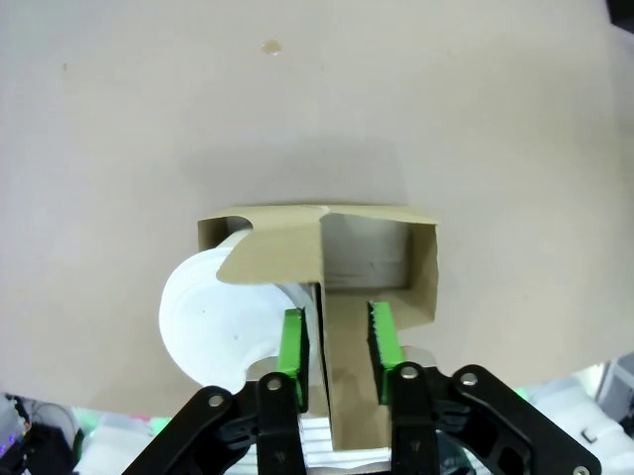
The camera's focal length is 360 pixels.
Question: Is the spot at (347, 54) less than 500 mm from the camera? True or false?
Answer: true

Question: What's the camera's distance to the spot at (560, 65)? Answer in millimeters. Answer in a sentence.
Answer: The picture puts the spot at (560, 65) at a depth of 309 mm.

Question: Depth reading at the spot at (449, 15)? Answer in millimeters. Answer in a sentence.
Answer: The spot at (449, 15) sits 301 mm from the camera.

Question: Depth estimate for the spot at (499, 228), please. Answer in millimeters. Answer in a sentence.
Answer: The spot at (499, 228) lies at roughly 346 mm from the camera.

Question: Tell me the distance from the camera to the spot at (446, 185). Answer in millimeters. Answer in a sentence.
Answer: The picture puts the spot at (446, 185) at a depth of 338 mm.

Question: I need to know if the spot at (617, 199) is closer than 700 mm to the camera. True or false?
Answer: true

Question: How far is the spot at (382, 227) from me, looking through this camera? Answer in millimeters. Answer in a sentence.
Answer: The spot at (382, 227) lies at roughly 345 mm from the camera.

